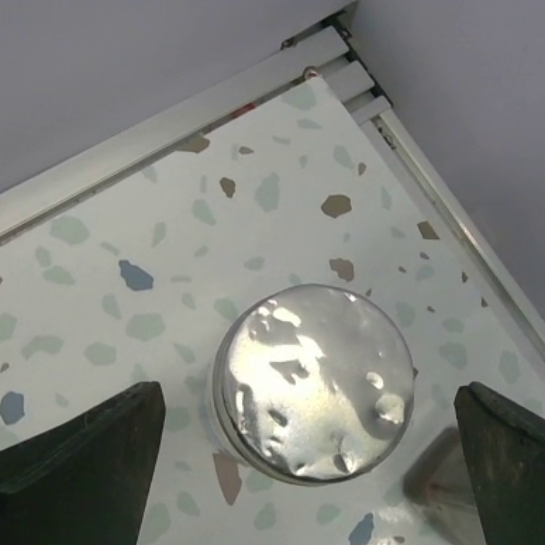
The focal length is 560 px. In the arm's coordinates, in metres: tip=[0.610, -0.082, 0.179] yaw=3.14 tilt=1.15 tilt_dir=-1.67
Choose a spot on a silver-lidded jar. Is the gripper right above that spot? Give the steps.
Silver-lidded jar: pixel (311, 371)
Going straight down, the gripper lands at: (304, 398)
Gap right in the image ≈ 0.002 m
Gap up in the image ≈ 0.007 m
Image right, in the arm's axes = (cos(yaw), sin(yaw)) = (cos(3.14), sin(3.14)) = (-1.000, 0.002)
Image up, in the arm's axes = (-sin(yaw), cos(yaw)) = (-0.002, -1.000)
Move = gap right × image right + gap up × image up = 0.002 × (-1.000, 0.002) + 0.007 × (-0.002, -1.000) = (-0.002, -0.007) m
New position = tip + move = (0.610, -0.082) + (-0.002, -0.007) = (0.608, -0.089) m
Distance to move = √((-0.002)² + (-0.007)²) = 0.007 m
Lined up (within 0.02 m)? 0.007 < 0.02, so yes
